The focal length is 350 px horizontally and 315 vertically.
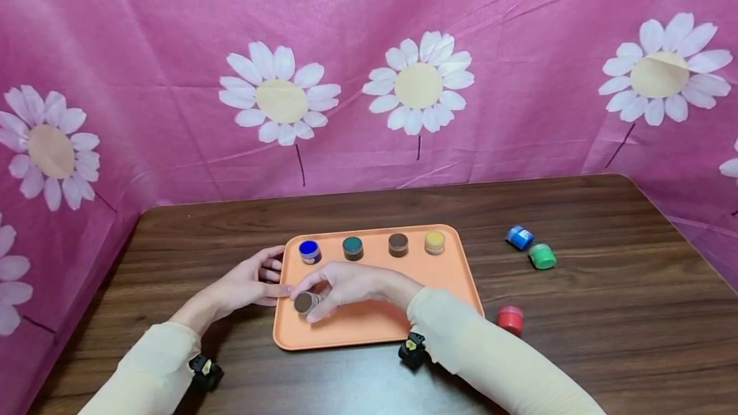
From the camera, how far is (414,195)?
2.317 ft

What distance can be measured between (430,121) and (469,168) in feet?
0.462

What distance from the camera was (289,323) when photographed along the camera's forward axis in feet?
1.679

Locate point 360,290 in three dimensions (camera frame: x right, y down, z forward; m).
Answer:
(-0.011, 0.120, 0.454)

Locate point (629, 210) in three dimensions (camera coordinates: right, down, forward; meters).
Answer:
(0.490, 0.007, 0.636)

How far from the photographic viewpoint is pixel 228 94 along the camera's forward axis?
53.1cm

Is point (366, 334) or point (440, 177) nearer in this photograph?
point (366, 334)

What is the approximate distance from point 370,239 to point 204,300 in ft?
0.916

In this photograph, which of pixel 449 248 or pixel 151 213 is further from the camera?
pixel 151 213

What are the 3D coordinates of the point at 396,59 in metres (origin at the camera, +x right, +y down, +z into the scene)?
(0.043, -0.259, 0.545)

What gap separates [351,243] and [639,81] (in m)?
0.569

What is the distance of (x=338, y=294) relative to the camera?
46.2 cm

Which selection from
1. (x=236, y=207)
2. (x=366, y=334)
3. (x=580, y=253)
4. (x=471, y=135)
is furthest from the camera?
(x=236, y=207)

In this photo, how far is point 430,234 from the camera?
22.76 inches

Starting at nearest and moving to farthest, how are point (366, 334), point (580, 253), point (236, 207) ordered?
point (366, 334), point (580, 253), point (236, 207)

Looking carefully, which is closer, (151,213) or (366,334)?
(366,334)

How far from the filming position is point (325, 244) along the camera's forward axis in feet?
2.016

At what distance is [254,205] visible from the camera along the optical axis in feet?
2.312

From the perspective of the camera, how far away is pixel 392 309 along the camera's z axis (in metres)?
0.527

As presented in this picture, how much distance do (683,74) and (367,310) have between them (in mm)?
627

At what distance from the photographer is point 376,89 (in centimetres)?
57.9

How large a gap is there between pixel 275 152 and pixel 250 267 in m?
0.233

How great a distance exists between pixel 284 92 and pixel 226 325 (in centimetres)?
39.6
